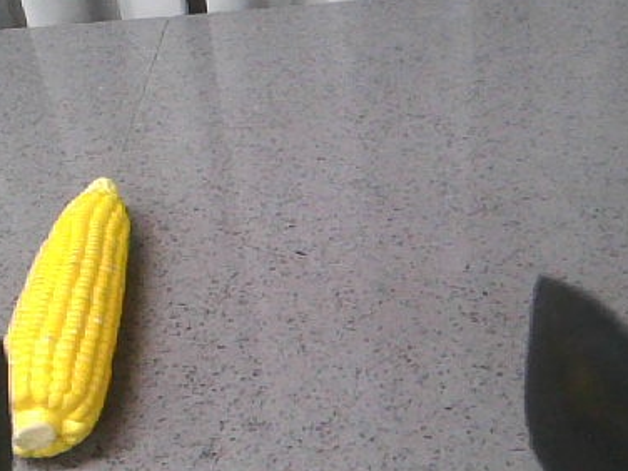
the cob seen at column 67, row 313 width estimate ... 4.5 cm
